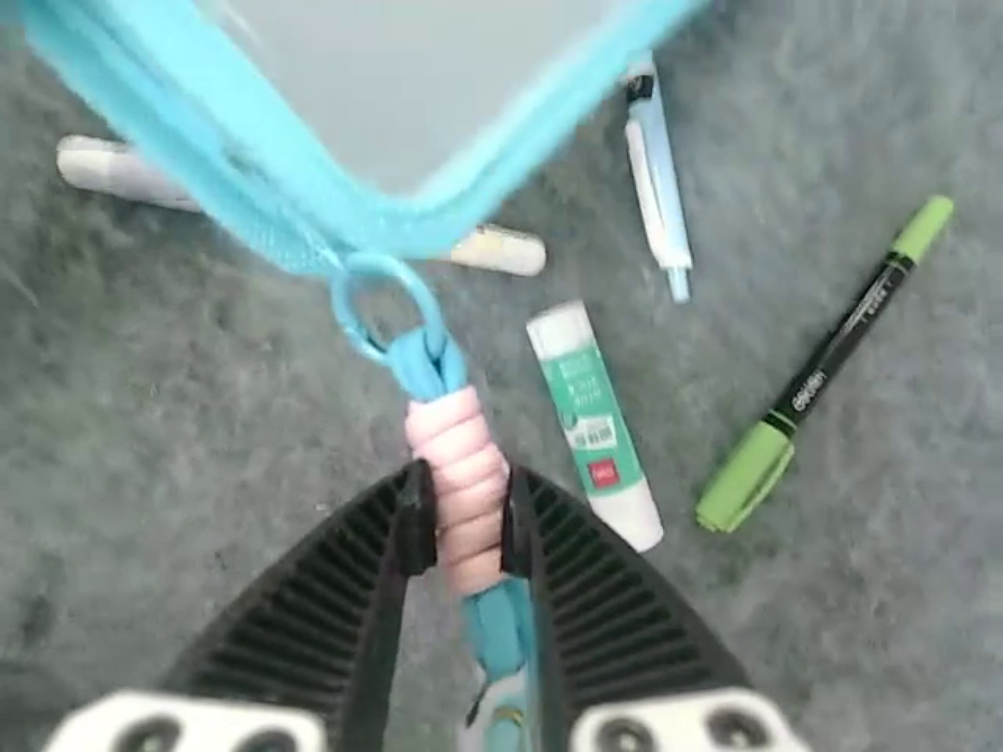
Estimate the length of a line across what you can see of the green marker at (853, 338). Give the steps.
Actual size ≈ 14.5 cm
Endpoints: (707, 528), (954, 208)
Size in pixels = √((954 − 707)² + (528 − 208)²) = 404 px
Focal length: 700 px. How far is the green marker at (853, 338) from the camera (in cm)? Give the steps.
Depth = focal length × actual size ÷ size in pixels = 700 × 14.5 ÷ 404 = 25.1 cm
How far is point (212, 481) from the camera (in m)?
0.222
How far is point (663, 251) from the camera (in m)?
0.231
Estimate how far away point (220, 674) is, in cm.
8.0
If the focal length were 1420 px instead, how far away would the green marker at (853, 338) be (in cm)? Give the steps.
Depth = focal length × actual size ÷ size in pixels = 1420 × 14.5 ÷ 404 = 51.0 cm
